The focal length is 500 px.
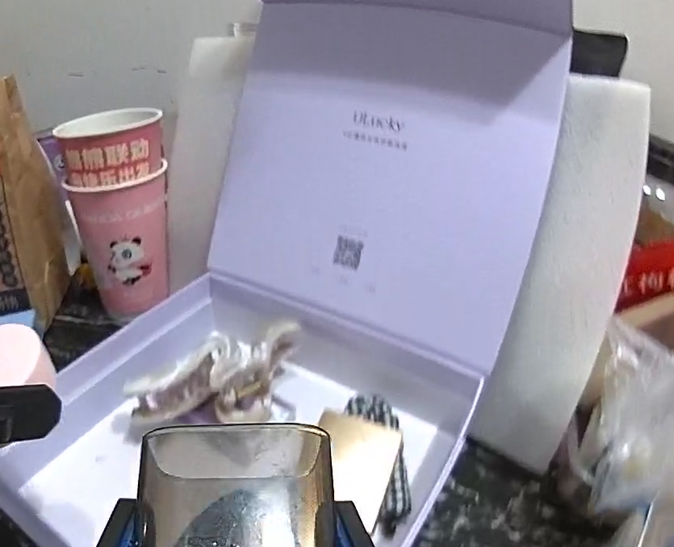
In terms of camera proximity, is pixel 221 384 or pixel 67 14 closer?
pixel 221 384

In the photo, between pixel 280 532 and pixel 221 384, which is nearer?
pixel 280 532

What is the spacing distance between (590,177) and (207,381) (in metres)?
0.262

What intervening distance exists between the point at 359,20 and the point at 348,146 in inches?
3.76

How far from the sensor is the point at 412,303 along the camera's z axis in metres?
0.316

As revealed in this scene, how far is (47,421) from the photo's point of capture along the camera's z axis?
5.48 inches

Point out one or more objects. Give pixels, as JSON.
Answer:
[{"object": "smoky clear square container", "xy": [239, 524]}]

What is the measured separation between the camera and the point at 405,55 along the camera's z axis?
310 millimetres

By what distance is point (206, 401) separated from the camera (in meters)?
0.306

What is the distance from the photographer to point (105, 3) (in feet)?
1.755

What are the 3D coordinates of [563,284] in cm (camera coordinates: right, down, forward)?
(13.5, 0.0, 27.5)

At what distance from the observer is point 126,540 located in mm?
85

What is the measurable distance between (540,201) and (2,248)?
1.303ft

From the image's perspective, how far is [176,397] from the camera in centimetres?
28.4

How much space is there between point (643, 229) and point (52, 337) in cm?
47.3

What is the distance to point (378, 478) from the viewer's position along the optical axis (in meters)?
0.226

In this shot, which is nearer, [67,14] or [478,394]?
[478,394]

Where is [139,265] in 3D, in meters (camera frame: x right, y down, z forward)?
(-0.161, -0.011, 0.387)
